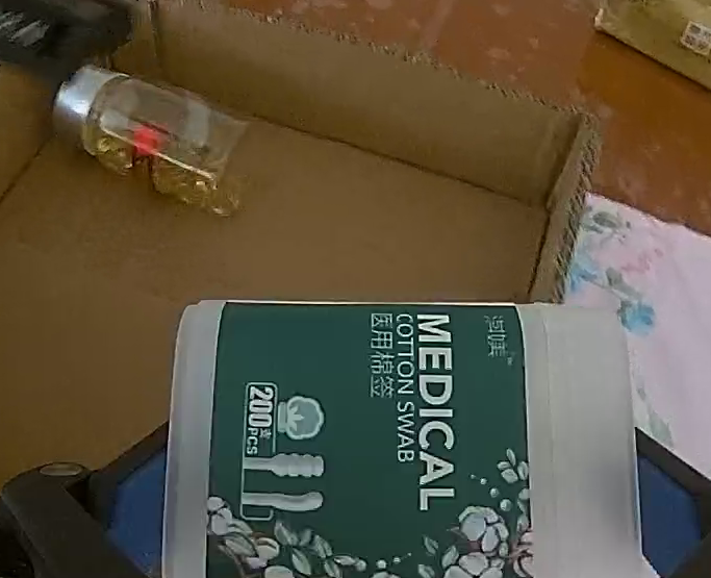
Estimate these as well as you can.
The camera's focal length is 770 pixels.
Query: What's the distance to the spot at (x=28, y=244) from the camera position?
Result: Around 0.32 meters.
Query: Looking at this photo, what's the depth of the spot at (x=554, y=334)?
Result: Close to 0.13 meters.
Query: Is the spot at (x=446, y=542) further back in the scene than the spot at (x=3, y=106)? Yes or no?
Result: No.
